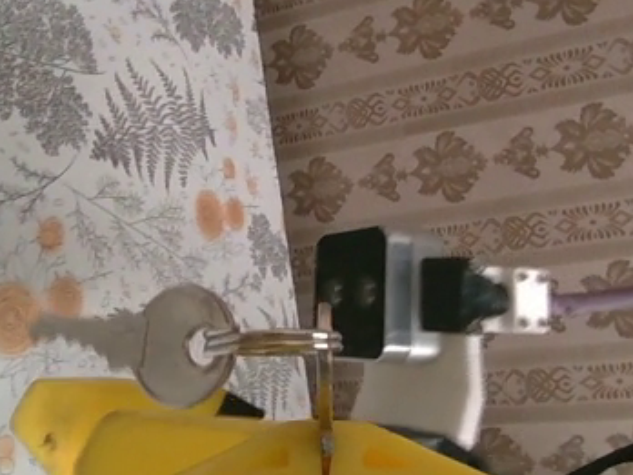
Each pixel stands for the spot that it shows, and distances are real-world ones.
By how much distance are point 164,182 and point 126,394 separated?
335 mm

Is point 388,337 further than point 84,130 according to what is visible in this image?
No

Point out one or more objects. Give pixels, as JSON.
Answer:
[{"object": "silver key", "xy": [175, 344]}, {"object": "thin key ring", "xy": [273, 341]}]

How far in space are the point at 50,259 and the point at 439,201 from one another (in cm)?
39.0

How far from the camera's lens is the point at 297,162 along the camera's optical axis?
741 millimetres

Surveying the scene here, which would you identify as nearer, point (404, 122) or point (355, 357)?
point (355, 357)

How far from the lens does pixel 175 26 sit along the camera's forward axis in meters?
0.561

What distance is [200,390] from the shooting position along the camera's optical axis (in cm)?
20.1

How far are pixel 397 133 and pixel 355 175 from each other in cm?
6.0

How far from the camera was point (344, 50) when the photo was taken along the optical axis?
71.6 cm

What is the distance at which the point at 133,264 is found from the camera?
0.480m

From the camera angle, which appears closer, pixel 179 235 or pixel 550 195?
pixel 179 235

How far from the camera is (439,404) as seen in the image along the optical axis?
210 mm

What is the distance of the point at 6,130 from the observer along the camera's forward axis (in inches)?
15.39

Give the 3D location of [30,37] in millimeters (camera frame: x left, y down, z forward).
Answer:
(172, -120, 415)

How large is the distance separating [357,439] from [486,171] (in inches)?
23.85

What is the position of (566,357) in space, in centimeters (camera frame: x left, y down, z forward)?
(-22.6, 10.8, 64.8)

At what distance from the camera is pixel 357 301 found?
0.722 ft
